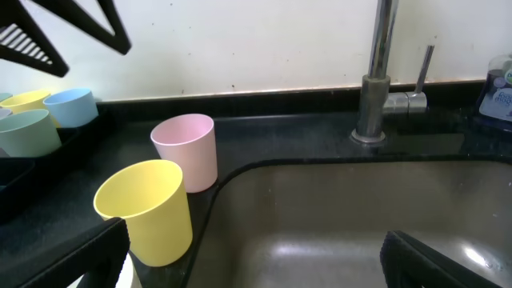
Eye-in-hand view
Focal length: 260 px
If the faucet at (379, 104) were pushed toward the right edge of the photo, would it get horizontally farther from the pink cup at (184, 134)? yes
After a vertical cut through the gripper's center, which piece, right or left, should I keep to hold on to the pink cup at (184, 134)? left
Seen from the camera, would moving leftward make the gripper's sideways miss of the soap bottle at (493, 115) worse? yes
Measuring the gap starting at the gripper and ending at the yellow cup at (141, 196), which direction would the ruler point, from the camera's view, right or left? left
